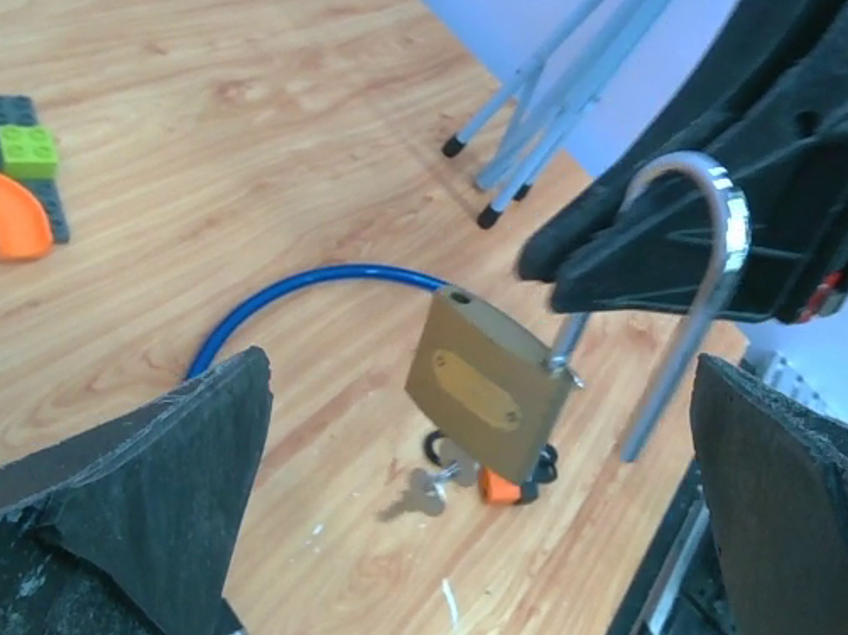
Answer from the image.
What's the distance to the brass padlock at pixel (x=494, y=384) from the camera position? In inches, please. I'd say 9.1 inches.
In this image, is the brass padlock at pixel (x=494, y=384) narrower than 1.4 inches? No.
